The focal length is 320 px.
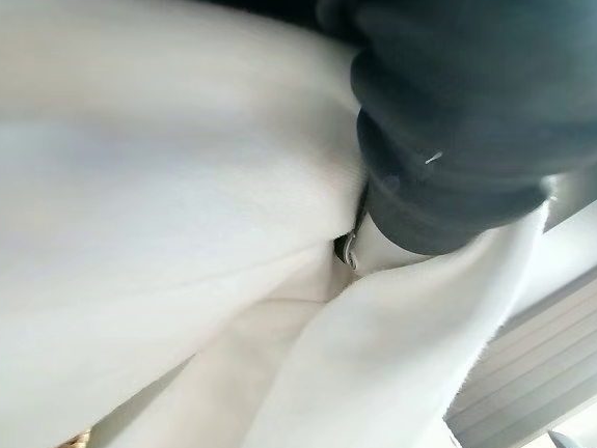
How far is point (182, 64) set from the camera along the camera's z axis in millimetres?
68

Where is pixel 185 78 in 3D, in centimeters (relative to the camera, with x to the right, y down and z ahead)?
(-2.3, -3.0, 6.9)

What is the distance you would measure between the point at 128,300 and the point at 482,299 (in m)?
0.084

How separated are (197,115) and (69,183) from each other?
30 mm

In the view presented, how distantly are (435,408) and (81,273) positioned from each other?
9.2cm

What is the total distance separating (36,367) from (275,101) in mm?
85

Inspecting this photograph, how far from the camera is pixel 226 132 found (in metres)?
0.074

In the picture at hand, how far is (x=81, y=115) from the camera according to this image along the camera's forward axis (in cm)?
6.8

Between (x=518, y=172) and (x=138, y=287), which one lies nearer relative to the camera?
(x=518, y=172)

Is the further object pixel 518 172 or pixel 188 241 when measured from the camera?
pixel 188 241

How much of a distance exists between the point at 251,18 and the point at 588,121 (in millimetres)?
60

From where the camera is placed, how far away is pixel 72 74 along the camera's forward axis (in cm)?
6.6

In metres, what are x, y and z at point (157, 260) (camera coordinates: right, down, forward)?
(-0.033, 0.009, 0.078)

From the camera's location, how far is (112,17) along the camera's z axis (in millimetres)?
64

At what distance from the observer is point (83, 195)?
0.232ft

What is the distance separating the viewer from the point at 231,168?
76mm

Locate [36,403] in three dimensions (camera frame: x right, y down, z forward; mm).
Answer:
(-67, 46, 85)

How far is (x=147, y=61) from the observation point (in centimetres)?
6.7

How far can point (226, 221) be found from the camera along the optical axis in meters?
0.079

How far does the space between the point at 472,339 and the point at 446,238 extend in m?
0.026
